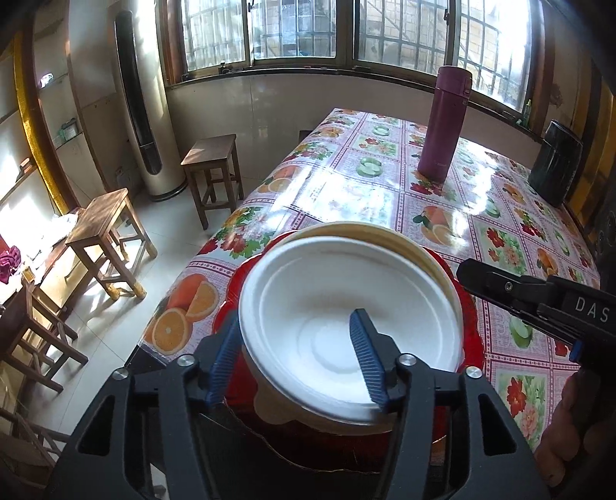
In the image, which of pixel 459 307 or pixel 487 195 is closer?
pixel 459 307

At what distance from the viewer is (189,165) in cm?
108.4

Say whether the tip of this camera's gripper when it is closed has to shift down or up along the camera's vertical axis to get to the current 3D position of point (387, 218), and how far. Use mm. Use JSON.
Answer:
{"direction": "up", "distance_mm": 79}

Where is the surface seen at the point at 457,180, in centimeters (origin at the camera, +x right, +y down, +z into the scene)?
(32.8, -14.5, 38.6)

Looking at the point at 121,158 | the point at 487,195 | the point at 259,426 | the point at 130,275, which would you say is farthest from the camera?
the point at 121,158

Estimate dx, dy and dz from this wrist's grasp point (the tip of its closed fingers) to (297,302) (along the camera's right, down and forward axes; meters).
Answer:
(0.001, -0.003, 0.018)

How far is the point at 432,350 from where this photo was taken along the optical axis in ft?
0.376

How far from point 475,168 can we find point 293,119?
1202 millimetres

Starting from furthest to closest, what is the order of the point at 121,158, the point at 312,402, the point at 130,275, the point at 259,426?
the point at 121,158 > the point at 130,275 > the point at 259,426 > the point at 312,402

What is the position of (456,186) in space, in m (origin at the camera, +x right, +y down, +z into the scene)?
(0.307, -0.127, 0.369)

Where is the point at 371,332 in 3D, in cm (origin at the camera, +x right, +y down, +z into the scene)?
(3.2, 3.4, 9.4)

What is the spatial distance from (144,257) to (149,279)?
205 millimetres

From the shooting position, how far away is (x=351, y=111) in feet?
2.163

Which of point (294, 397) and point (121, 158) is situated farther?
point (121, 158)

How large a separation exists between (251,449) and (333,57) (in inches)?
66.29

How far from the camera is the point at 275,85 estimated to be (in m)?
1.210

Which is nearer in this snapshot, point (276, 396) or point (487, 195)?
point (276, 396)

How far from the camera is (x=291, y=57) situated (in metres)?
1.142

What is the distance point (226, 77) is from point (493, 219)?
1.674 metres

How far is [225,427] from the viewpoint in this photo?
0.132m

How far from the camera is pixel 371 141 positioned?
0.489 meters

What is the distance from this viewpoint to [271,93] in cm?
125.9

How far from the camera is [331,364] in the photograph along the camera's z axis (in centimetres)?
12.9

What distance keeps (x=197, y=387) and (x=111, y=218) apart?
110.3cm

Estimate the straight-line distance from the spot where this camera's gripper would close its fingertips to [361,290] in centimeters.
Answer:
5.3

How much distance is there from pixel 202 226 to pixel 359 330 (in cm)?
147.9

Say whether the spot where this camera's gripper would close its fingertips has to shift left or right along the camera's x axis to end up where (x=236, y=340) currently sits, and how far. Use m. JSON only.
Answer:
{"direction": "left", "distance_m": 0.027}
